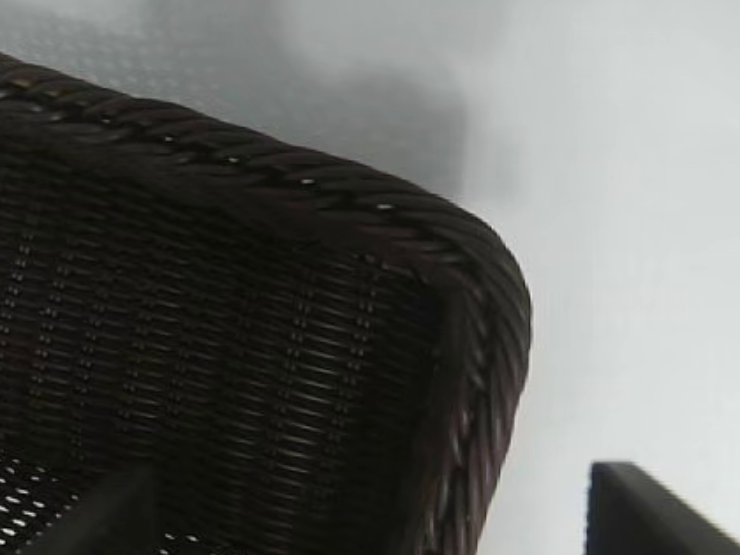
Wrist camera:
Operator: Pixel x=94, y=108 vs pixel x=642, y=416: is the first one nearer the camera? (yes/no)
Robot: Yes.
Operator: Depth check: is pixel x=693, y=44 in front of pixel x=485, y=416 from the camera's point of view? (yes/no)
Robot: No.
Operator: What's the spatial distance between pixel x=693, y=44 and pixel x=94, y=108? [centimetres] No need to be exact. Don't use digits.
Robot: Nineteen centimetres.
Operator: Find the distance between pixel x=288, y=358 and the camera. [centimetres] No need to be exact. Don't use digits.
Robot: Thirty-three centimetres.
Operator: Report the point-to-point distance between pixel x=707, y=240 and pixel x=485, y=416. [centimetres] No need to be exact. Don't use digits.
Robot: Thirteen centimetres.
